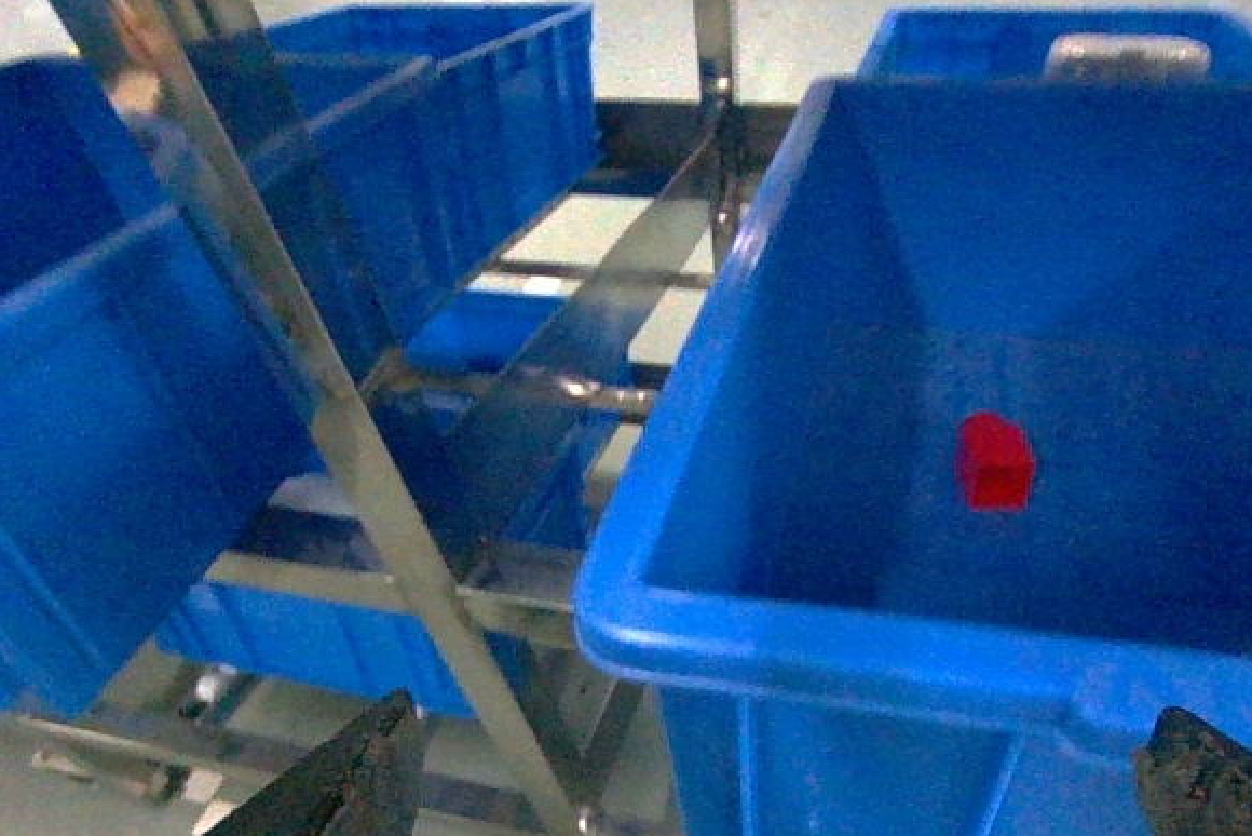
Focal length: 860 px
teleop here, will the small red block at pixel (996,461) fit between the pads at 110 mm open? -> yes
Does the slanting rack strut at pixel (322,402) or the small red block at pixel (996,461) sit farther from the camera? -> the small red block
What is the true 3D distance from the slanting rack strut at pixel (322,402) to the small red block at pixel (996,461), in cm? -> 33.5 cm
